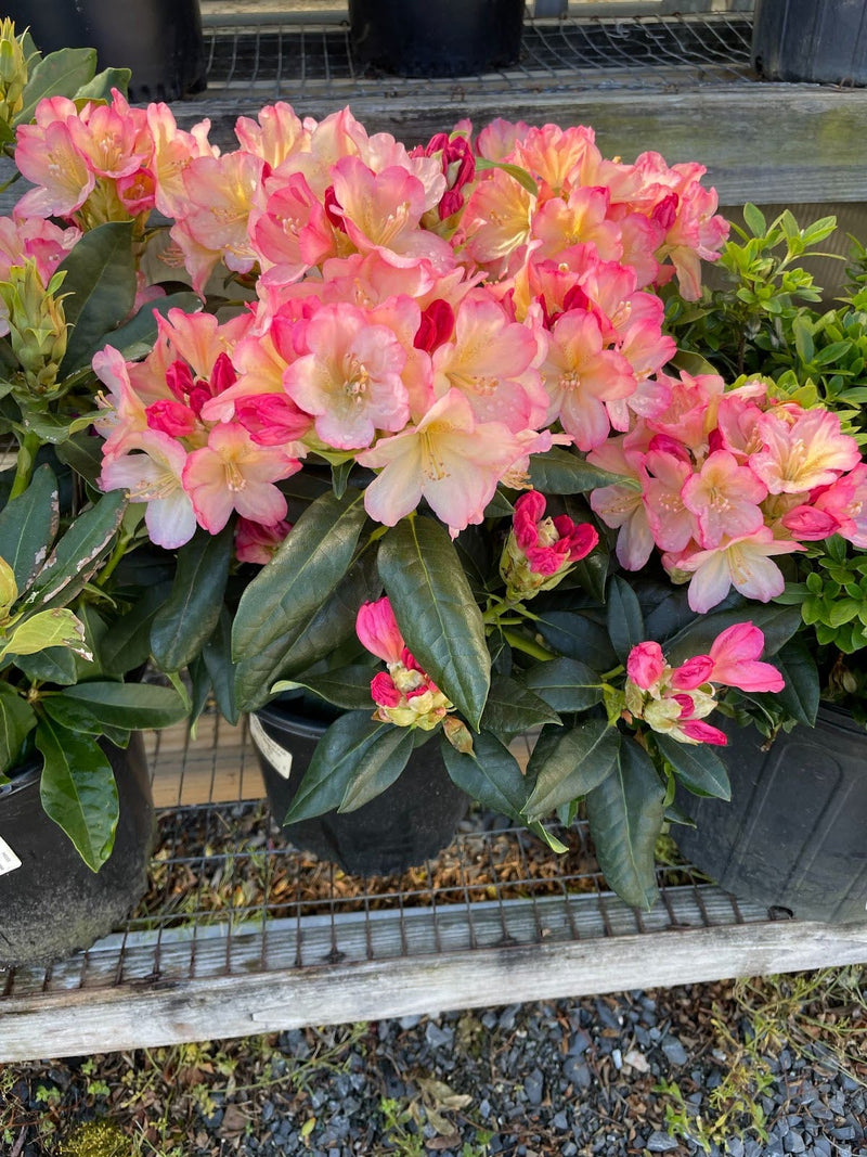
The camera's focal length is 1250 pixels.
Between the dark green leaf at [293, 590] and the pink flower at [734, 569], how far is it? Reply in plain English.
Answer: Just about 0.34 m.
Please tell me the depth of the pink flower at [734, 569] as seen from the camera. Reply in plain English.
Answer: That's 0.95 m.
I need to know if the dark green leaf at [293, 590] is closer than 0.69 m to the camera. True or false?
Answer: False
